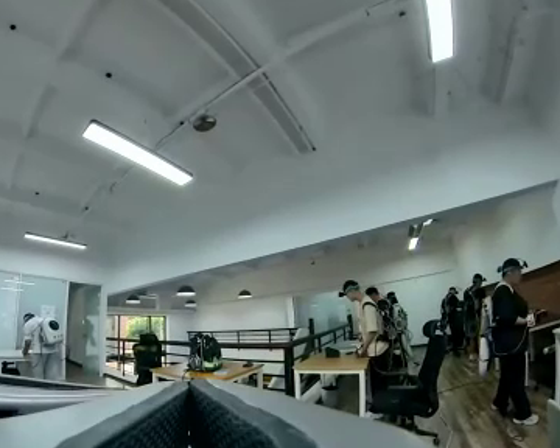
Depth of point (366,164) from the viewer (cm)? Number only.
297.1

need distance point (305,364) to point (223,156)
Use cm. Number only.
287.1

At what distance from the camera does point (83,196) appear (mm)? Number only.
3143

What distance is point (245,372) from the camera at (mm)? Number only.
2171

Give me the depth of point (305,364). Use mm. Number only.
2500

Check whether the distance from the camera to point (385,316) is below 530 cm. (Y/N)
Y.

